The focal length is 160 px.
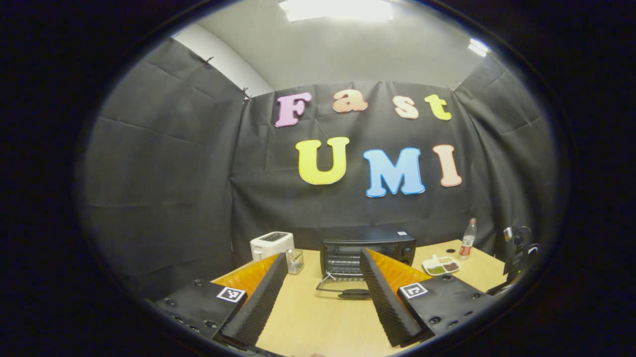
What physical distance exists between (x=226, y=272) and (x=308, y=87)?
5.891 ft

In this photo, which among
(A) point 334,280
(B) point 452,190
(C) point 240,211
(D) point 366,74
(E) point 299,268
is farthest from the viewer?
(D) point 366,74

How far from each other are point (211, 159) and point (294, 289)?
39.08 inches

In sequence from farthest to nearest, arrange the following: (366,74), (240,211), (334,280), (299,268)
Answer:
(366,74)
(240,211)
(299,268)
(334,280)

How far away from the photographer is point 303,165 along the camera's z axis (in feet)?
3.287

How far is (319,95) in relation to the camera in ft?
3.660

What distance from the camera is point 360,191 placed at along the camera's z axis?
35.65 inches

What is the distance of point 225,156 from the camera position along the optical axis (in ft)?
3.285

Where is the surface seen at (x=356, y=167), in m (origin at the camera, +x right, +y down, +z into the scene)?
(0.231, -0.099, 0.936)

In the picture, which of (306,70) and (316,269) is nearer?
(316,269)

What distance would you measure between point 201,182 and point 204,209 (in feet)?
0.646

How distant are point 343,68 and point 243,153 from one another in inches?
86.13

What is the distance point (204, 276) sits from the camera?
0.611m

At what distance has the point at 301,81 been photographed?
230.2cm

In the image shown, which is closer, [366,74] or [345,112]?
[345,112]

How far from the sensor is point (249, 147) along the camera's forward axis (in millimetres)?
1099

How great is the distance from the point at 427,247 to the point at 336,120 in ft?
3.630

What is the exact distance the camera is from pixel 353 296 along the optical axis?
37.1 cm

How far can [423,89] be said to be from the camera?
910mm

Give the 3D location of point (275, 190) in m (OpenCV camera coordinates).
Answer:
(-0.281, 0.066, 1.005)

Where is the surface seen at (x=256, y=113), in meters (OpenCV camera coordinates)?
(-0.545, -0.684, 1.212)

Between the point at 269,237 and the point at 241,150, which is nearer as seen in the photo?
the point at 269,237

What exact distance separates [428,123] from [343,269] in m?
1.171
